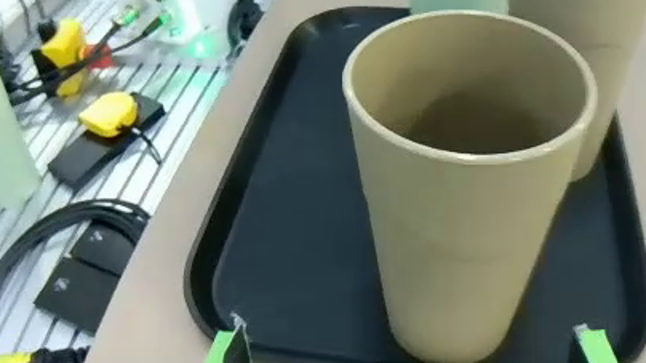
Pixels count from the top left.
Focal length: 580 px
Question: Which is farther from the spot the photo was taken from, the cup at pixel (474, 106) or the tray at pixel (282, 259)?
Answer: The tray

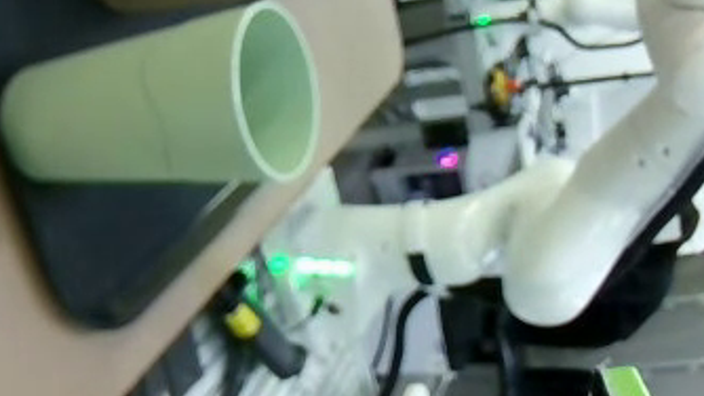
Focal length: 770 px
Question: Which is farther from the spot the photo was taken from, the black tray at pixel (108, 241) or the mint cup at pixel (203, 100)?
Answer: The black tray

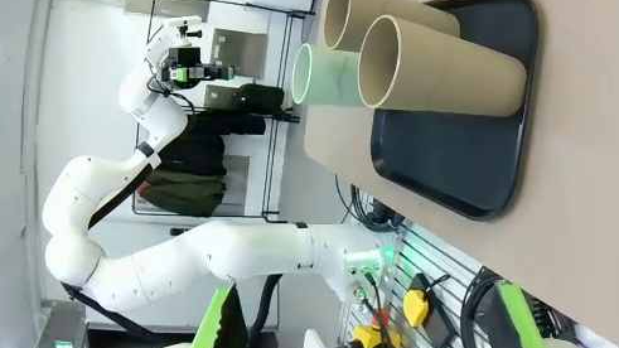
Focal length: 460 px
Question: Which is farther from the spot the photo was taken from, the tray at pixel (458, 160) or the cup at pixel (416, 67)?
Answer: The tray

